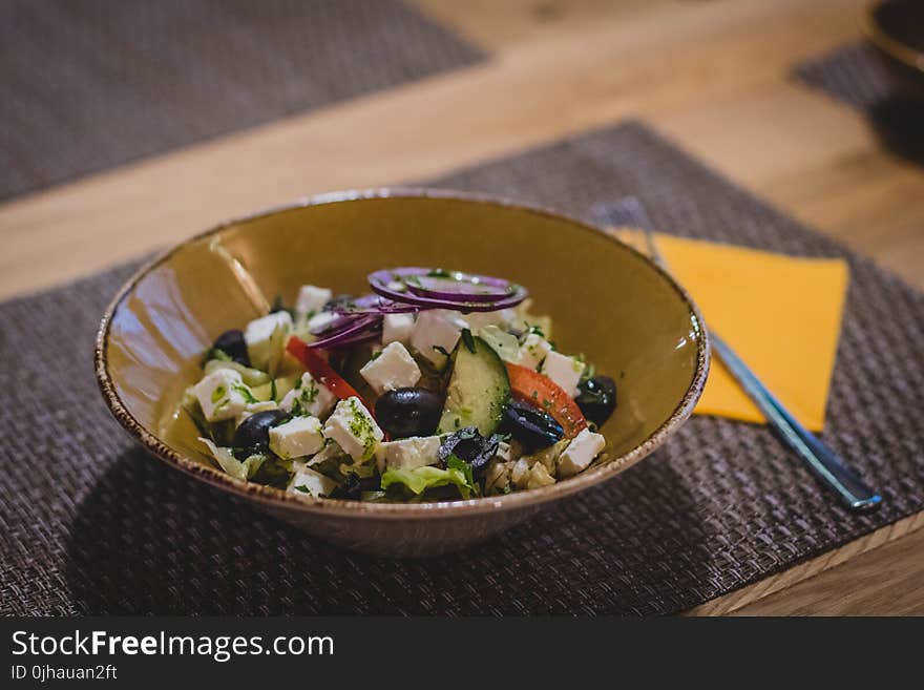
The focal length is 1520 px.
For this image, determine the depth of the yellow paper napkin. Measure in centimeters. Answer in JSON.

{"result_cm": 69.5}

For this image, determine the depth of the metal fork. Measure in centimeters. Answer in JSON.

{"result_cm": 64.6}

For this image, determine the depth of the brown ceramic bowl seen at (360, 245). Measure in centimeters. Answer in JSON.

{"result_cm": 64.6}

